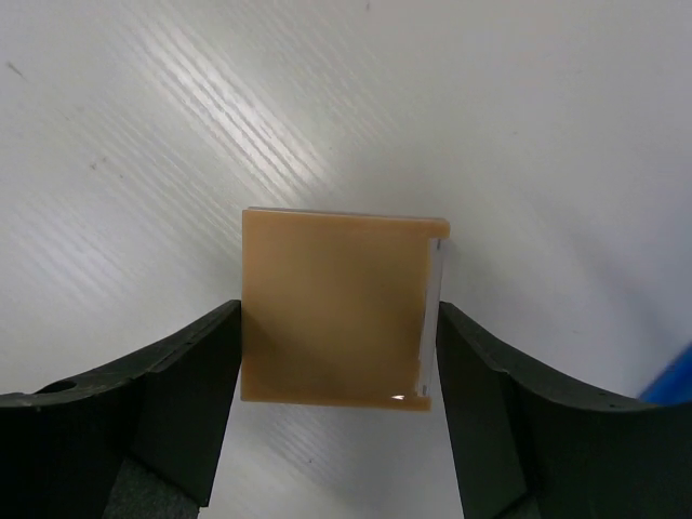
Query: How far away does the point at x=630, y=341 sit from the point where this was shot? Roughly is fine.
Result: 0.19 meters
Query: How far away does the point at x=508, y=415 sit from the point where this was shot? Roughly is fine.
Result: 0.07 meters
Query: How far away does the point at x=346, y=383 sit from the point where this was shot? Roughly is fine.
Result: 0.15 meters
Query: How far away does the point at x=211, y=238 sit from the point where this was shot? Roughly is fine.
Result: 0.17 meters
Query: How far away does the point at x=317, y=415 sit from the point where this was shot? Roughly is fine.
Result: 0.19 meters
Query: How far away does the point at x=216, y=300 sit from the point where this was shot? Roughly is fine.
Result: 0.18 meters
